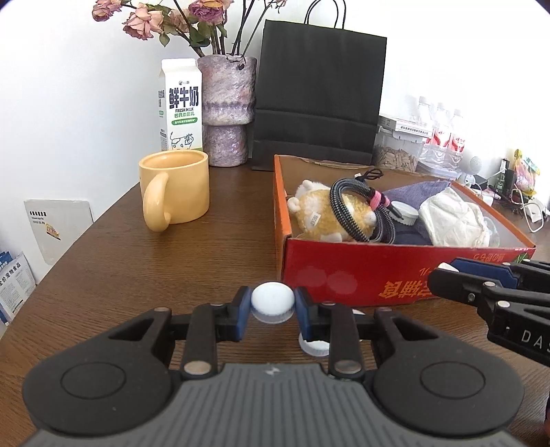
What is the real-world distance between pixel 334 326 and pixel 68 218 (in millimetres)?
990

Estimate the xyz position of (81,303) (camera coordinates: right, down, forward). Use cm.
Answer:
(-17.9, 6.8, 18.3)

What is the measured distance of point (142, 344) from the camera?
0.07 m

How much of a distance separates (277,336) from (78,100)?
2.682ft

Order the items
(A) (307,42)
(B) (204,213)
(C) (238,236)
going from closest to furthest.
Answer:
(C) (238,236) → (B) (204,213) → (A) (307,42)

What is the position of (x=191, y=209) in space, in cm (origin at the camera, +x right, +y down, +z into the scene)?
(-10.5, -2.6, 31.7)

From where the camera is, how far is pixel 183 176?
0.29m

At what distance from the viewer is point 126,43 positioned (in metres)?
0.46

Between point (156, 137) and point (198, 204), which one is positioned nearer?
point (198, 204)

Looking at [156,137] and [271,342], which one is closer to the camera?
[271,342]

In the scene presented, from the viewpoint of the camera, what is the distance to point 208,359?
2.46 inches

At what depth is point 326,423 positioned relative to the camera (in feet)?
0.13

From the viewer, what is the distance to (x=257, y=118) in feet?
1.57

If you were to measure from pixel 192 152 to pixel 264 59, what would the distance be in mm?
253

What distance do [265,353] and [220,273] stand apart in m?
0.10

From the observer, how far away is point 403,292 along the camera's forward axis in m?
0.20

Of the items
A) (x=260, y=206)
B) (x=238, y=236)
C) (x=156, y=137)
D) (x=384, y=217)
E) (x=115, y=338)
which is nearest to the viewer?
(x=115, y=338)

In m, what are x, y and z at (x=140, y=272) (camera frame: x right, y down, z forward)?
(-0.134, 0.042, 0.231)

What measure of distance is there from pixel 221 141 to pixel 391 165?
0.37 meters

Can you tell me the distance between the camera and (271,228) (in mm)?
323

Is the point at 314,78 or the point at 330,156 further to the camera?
the point at 330,156

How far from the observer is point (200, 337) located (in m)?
0.07

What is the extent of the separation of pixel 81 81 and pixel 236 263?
742 mm
